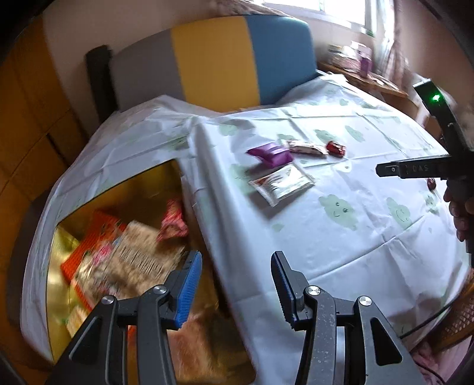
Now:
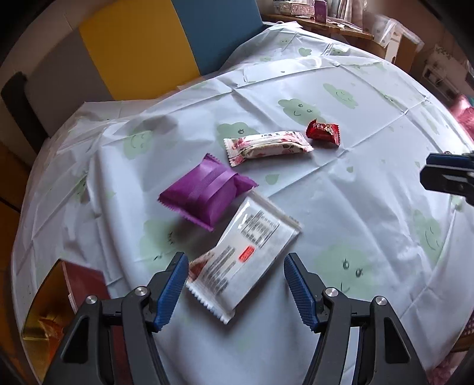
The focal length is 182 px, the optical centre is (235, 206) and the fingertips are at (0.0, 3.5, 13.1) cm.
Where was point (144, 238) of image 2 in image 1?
[231, 169]
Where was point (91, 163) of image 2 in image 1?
[193, 129]
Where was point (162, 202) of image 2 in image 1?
[248, 153]
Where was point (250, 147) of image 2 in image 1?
[295, 145]
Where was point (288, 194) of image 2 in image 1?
[310, 169]
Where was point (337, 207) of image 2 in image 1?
[336, 180]
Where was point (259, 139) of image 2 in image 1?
[300, 143]
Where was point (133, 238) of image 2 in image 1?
[225, 168]
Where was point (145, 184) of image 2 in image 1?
[233, 149]
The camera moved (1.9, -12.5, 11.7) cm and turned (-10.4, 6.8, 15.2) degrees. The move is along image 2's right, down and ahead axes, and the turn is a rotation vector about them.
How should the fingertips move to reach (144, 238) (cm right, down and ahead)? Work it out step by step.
In image 1: (231, 169)
Lens distortion: large, but it mostly cancels out here
With the camera's turn undone = (231, 169) rotated by (10.4, -6.8, -15.2) degrees = (194, 138)
Parallax in y = 138 - 238 = -100 px
Pixels from centre = 138 - 206 = -68 px
Depth = (focal length * move down - pixels from centre * move ahead) / parallax = (182 * (-12.5) - (-68) * 11.7) / (-100) = (-2275 - (-795.6)) / (-100) = -1479.4 / (-100) = 14.8 cm
Right of the camera: about -8.2 cm
Down from the camera: about 2.9 cm
From the fingertips = (right, down, depth) - fingertips = (-8.2, 2.9, 14.8) - (0.0, 3.5, 13.1) = (-8.2, -0.6, 1.7) cm
Would closing now pinch that exact spot? no
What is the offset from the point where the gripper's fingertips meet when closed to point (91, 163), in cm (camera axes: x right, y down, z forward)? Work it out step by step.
In image 1: (193, 129)
Lens distortion: large, but it mostly cancels out here
With the camera's turn undone = (193, 129) rotated by (10.4, -6.8, -15.2) degrees = (138, 102)
Parallax in y = 102 - 163 = -61 px
Pixels from centre = 102 - 206 = -104 px
Depth = (focal length * move down - pixels from centre * move ahead) / parallax = (182 * (-12.5) - (-104) * 11.7) / (-61) = (-2275 - (-1216.8)) / (-61) = -1058.2 / (-61) = 17.3 cm
Right of the camera: about -18.4 cm
Down from the camera: about -5.6 cm
From the fingertips = (right, down, depth) - fingertips = (-18.4, -5.6, 17.3) - (0.0, 3.5, 13.1) = (-18.4, -9.1, 4.2) cm
Would closing now pinch that exact spot? no
